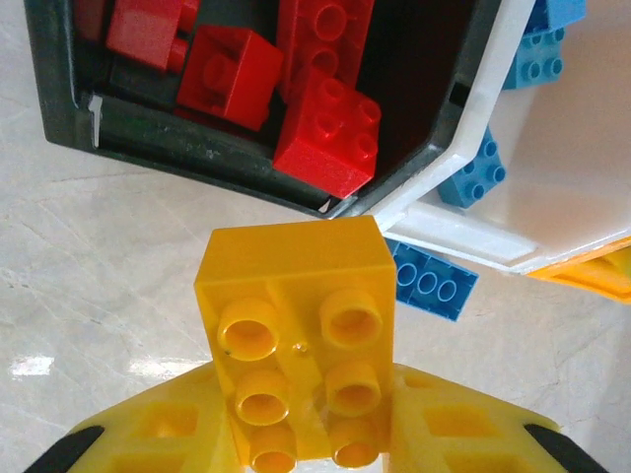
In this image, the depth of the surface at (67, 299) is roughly 0.172m.
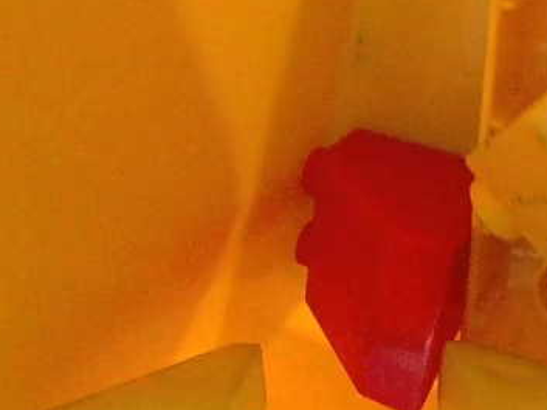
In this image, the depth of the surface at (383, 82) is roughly 0.104m.
